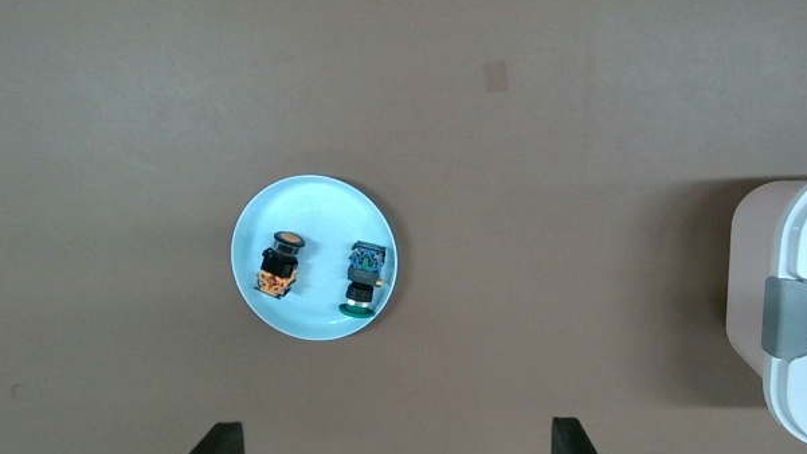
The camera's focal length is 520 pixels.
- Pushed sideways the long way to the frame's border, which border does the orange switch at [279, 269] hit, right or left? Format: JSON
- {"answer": "right"}
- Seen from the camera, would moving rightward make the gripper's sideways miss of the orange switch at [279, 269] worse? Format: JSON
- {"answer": "yes"}
